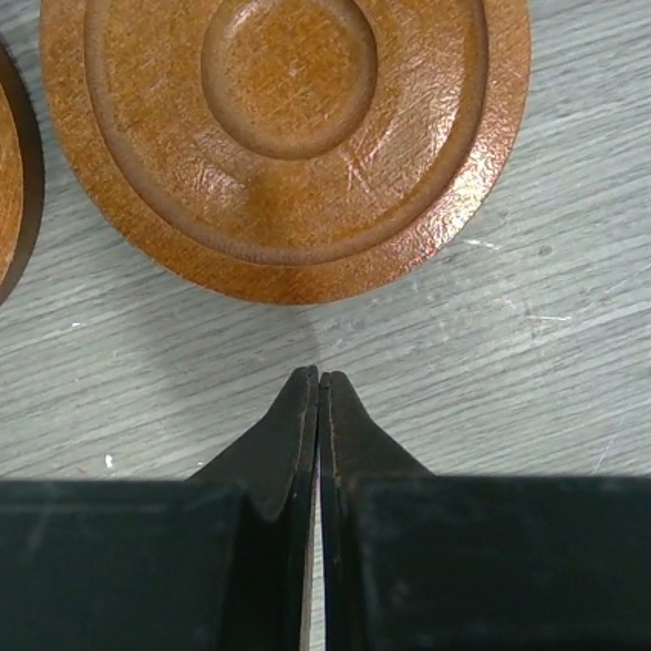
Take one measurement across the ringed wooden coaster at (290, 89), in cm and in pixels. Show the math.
Real span: about 10.5 cm
Edges: (55, 120), (520, 120)
Span in the image = 520 - 55 = 465 px
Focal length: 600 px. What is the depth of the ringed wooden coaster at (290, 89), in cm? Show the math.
Distance = focal length * real span / span in the image = 600 * 10.5 / 465 = 13.5 cm
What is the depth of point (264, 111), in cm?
14.0
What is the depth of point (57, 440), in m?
0.17
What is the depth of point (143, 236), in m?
0.14
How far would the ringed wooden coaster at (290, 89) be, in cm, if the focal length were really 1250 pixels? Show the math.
Distance = focal length * real span / span in the image = 1250 * 10.5 / 465 = 28.2 cm
